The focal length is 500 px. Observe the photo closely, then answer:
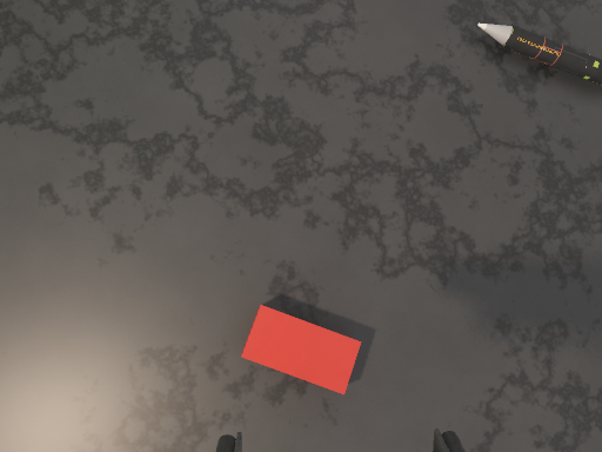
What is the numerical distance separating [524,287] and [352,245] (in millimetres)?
110

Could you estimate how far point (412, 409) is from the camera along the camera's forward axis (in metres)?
0.286

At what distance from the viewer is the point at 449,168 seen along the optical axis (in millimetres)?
316

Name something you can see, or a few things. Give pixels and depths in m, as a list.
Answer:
- marker (547, 51): 0.324 m
- block (301, 349): 0.264 m

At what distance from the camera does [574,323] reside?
1.004 feet

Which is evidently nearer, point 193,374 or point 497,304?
point 193,374

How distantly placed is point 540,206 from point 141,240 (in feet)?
0.805

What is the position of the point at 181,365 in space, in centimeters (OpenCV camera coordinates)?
(-6.6, 7.7, 27.7)

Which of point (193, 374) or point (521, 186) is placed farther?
point (521, 186)

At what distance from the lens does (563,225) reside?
317 mm

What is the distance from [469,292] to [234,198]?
0.152m

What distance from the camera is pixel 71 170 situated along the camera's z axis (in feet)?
0.953

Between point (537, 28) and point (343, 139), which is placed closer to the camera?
point (343, 139)

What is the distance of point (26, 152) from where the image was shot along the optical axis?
0.290m

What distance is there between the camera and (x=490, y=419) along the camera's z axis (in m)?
0.290

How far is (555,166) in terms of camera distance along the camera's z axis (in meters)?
0.324

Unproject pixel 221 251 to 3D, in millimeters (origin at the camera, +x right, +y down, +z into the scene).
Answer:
(-46, 15, 291)

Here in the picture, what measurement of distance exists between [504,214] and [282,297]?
0.148m
